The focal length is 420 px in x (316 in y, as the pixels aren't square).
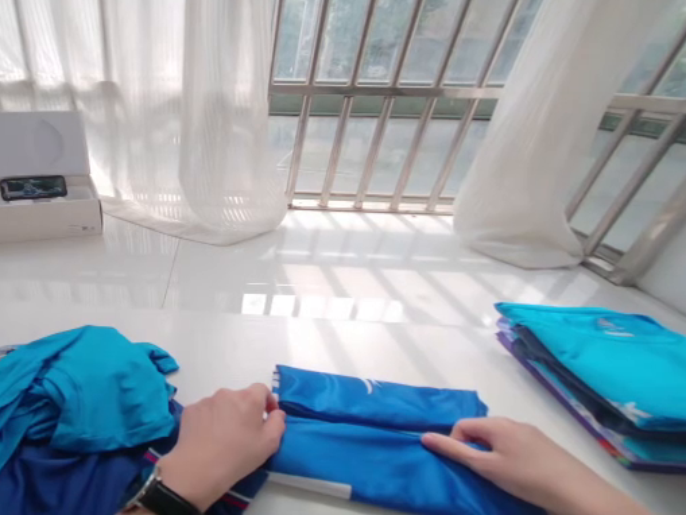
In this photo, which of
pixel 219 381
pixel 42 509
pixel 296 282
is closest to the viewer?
pixel 42 509

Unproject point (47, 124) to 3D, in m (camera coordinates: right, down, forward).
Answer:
(-0.730, -0.449, 0.862)

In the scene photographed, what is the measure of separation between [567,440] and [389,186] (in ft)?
2.958

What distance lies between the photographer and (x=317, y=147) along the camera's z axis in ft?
3.744

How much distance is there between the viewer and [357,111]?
110.2cm

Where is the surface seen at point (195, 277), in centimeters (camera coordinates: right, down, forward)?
(-44.9, 8.9, 125.4)

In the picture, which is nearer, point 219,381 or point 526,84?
point 526,84

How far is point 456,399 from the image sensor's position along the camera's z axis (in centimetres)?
53.5

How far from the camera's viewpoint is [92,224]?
863mm

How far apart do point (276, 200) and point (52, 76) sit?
69.9 centimetres

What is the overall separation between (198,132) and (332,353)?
0.732 m

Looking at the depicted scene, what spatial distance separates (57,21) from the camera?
0.729 metres

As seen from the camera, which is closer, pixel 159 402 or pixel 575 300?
pixel 159 402

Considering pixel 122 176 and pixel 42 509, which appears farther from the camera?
pixel 122 176

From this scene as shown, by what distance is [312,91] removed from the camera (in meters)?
1.030

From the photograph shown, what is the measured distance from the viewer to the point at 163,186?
1.007 m

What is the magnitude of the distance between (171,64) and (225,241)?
1.837 ft

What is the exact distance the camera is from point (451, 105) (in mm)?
1191

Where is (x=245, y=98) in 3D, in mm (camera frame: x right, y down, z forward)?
(-214, -488, 927)

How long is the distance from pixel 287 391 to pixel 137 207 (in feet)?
2.774

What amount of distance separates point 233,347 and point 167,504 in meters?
1.195

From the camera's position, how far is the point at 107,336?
44.9cm

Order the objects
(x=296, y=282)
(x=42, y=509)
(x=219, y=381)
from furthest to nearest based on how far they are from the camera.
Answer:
(x=219, y=381), (x=296, y=282), (x=42, y=509)
